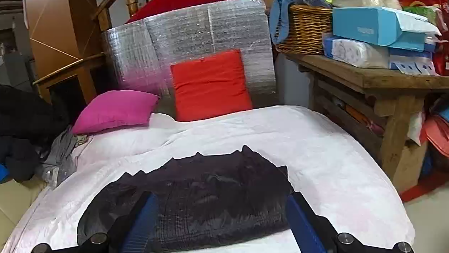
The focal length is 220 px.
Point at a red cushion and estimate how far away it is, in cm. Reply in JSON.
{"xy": [210, 84], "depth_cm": 114.2}
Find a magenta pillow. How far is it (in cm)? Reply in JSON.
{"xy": [113, 109], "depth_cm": 89.8}
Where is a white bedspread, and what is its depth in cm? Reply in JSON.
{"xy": [343, 185], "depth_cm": 49.4}
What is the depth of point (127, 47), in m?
1.162
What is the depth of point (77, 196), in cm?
63.1
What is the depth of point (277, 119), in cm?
90.6
